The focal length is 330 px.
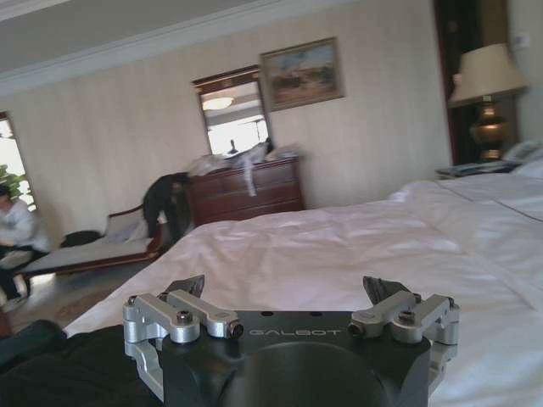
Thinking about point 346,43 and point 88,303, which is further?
point 346,43

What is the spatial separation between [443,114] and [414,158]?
529 mm

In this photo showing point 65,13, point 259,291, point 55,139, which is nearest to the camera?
point 259,291

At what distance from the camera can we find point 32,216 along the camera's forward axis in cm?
348.9

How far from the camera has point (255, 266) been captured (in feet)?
3.30

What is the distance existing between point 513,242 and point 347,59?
125.06 inches

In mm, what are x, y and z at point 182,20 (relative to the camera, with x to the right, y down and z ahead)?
(-888, -1940, 3445)

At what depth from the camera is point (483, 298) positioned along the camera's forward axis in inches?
22.94

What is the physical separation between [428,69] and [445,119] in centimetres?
53.4

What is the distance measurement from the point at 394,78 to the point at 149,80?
2.65 m

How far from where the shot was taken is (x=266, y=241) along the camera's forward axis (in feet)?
4.25

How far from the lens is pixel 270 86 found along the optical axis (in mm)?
3552

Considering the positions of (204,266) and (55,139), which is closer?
(204,266)

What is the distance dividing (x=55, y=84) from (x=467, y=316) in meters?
4.62

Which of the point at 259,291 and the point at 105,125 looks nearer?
the point at 259,291

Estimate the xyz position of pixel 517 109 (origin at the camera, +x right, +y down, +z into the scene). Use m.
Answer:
(1.698, -0.657, 2.242)

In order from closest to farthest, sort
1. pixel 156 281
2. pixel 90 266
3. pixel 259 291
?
pixel 259 291, pixel 156 281, pixel 90 266

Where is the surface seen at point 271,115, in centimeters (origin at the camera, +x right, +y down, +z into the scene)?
(4.5, -98.2, 361.0)

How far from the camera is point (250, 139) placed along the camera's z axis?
3.63m

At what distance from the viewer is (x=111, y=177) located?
12.943ft

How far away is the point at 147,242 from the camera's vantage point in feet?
10.55

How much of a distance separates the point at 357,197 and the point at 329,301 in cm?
308.2

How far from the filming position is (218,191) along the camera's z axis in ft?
10.92
